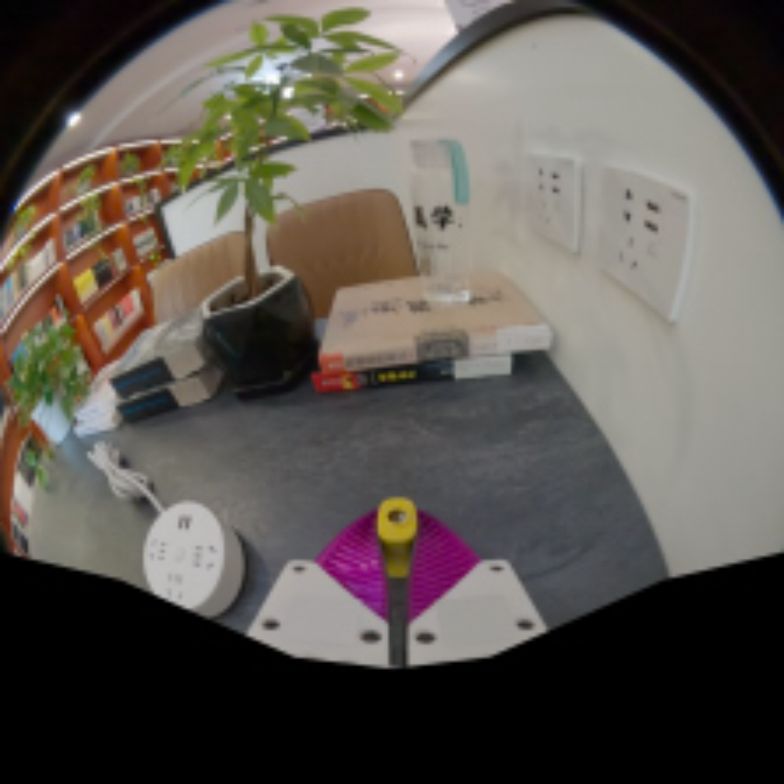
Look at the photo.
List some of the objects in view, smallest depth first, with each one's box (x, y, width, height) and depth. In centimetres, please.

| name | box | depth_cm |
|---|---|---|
| round white power strip | [144, 500, 101, 116] | 16.3 |
| white wall socket | [525, 154, 56, 98] | 19.9 |
| black plant pot | [203, 266, 115, 133] | 29.4 |
| book | [312, 354, 213, 38] | 29.9 |
| book | [318, 270, 235, 104] | 32.0 |
| brown chair | [150, 231, 95, 91] | 72.3 |
| brown chair | [266, 189, 150, 129] | 78.5 |

